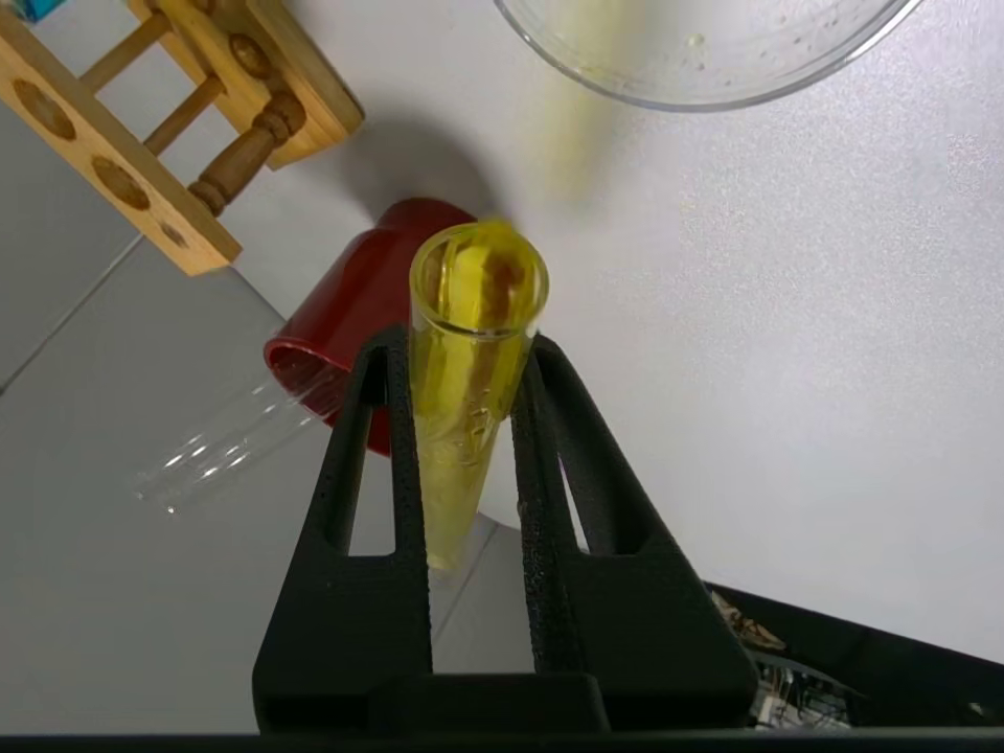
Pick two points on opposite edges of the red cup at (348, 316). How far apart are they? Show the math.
Physical size ≈ 10.5 cm
Edge pixels: (292, 393), (434, 200)
Apparent size = √((434 − 292)² + (393 − 200)²) = 240 px
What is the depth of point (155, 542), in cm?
44.8
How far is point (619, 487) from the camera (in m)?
0.091
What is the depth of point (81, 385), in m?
0.413
